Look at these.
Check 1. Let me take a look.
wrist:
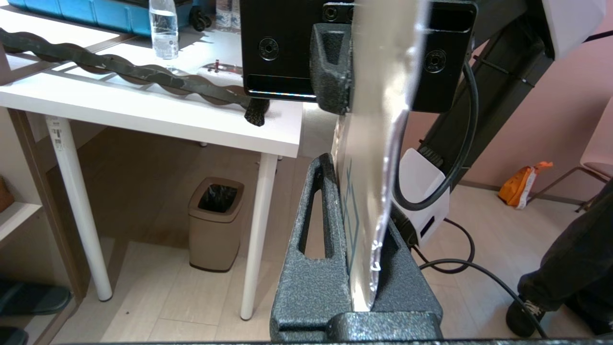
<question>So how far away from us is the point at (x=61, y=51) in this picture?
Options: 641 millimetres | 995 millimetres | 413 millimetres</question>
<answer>641 millimetres</answer>
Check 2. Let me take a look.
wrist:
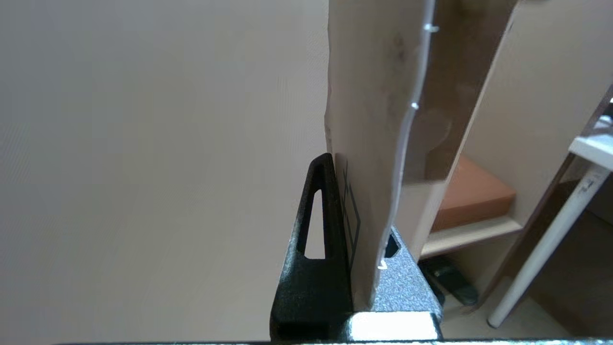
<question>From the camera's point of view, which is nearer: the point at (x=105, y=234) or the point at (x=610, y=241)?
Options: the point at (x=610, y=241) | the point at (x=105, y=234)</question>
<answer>the point at (x=105, y=234)</answer>
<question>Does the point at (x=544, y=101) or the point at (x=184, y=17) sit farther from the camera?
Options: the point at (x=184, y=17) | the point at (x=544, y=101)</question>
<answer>the point at (x=544, y=101)</answer>
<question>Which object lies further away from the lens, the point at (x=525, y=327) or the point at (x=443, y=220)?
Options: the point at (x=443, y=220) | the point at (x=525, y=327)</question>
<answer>the point at (x=525, y=327)</answer>
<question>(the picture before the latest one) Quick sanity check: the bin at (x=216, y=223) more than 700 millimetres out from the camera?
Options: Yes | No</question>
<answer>Yes</answer>
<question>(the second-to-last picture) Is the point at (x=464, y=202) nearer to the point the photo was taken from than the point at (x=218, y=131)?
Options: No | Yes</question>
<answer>No</answer>
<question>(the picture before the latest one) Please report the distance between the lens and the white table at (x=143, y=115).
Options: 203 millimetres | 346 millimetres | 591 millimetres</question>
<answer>591 millimetres</answer>
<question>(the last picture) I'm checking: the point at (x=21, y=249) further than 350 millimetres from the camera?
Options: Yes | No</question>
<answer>No</answer>
